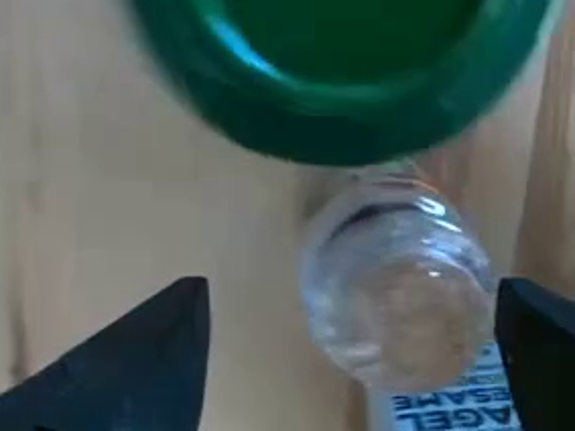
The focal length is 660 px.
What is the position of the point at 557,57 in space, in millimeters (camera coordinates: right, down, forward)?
(72, -42, 171)

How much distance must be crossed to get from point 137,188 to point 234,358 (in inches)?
2.34

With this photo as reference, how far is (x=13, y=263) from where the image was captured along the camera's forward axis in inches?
7.44

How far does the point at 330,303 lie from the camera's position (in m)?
0.133

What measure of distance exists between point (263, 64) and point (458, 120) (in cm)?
2.1

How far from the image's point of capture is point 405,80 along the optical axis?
0.065m

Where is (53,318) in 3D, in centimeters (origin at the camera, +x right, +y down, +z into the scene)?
(-6.9, 3.0, 19.5)

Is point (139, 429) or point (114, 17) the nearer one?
point (139, 429)

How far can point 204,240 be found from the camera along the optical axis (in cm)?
18.7

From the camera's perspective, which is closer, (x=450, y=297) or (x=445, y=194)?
(x=450, y=297)

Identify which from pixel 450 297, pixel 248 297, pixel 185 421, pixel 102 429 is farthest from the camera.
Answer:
pixel 248 297

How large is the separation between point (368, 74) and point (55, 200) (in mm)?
139

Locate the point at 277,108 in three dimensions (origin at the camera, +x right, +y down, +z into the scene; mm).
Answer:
(-1, -11, 65)

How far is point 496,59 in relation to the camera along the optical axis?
0.065 meters

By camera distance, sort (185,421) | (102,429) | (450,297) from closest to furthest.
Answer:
(102,429) → (185,421) → (450,297)

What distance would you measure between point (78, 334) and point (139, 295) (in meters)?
0.023

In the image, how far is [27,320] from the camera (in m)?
0.195

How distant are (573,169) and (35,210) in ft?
0.495

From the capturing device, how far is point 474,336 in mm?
130

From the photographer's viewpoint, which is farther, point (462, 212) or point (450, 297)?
point (462, 212)

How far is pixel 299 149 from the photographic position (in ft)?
0.225

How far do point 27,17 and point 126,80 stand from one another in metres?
0.029

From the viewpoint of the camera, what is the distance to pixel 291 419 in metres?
0.207
